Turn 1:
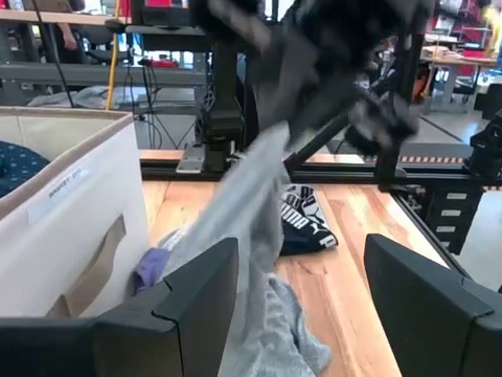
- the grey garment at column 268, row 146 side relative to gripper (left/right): left
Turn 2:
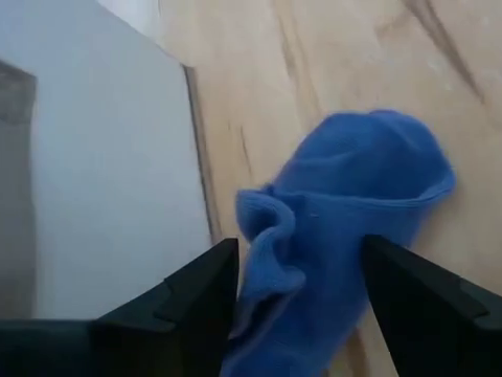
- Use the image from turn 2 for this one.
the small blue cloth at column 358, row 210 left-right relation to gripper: right
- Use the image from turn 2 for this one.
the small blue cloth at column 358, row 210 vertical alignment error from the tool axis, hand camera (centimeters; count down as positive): -1.4
